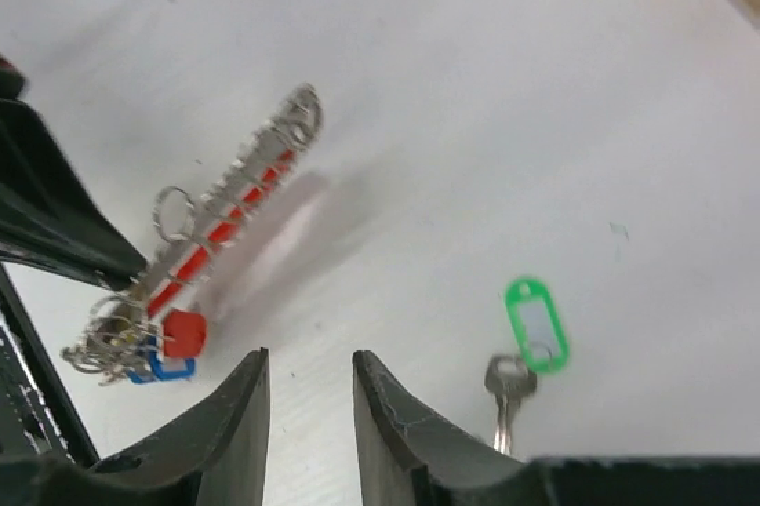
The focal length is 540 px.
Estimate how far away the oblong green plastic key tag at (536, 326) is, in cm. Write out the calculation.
True size ~ 4.8 cm
Edges: (521, 279), (551, 371)
Size in the image = sqrt((551 - 521)**2 + (371 - 279)**2) = 97 px
Depth = focal length * true size / size in the image = 540 * 4.8 / 97 = 26.7 cm
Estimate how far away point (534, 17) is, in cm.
27.7
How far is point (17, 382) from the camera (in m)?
0.320
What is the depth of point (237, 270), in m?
0.300
